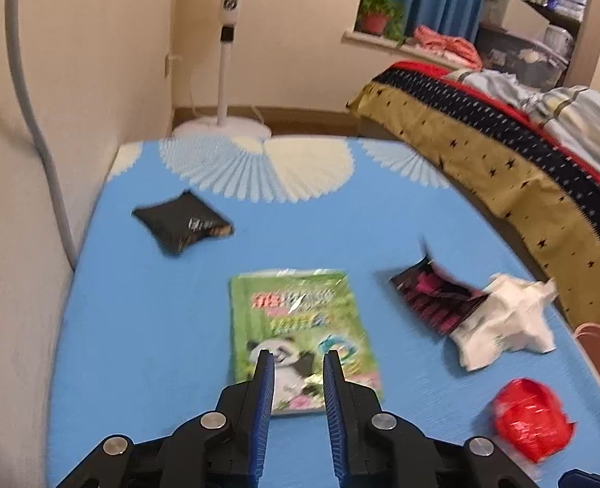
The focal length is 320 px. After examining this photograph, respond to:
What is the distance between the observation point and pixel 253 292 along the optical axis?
0.240 m

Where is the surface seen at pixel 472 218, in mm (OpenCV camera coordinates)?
(224, -38, 377)

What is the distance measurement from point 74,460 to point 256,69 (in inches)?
57.27

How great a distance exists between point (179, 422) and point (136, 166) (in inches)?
12.12

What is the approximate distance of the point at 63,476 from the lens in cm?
10.2

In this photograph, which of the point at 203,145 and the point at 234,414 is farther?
the point at 203,145

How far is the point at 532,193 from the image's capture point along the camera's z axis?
1.640 ft

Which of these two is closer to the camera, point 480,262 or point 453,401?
point 453,401

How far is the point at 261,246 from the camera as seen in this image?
28.5cm

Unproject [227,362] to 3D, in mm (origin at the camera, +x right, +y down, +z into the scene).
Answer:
(-46, 74, 191)

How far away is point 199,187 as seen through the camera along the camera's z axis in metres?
0.339

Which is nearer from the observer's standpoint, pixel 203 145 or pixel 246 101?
pixel 203 145

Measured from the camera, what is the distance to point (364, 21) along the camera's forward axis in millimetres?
1435

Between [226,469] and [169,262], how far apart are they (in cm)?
21.6

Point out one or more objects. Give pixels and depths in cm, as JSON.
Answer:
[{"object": "green packet", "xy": [302, 338], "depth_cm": 20.9}, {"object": "bright blue cloth", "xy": [154, 356], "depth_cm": 18.1}]

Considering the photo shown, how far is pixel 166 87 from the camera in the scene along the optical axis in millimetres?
997

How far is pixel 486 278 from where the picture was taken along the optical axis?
297 millimetres

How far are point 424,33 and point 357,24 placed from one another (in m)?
0.514
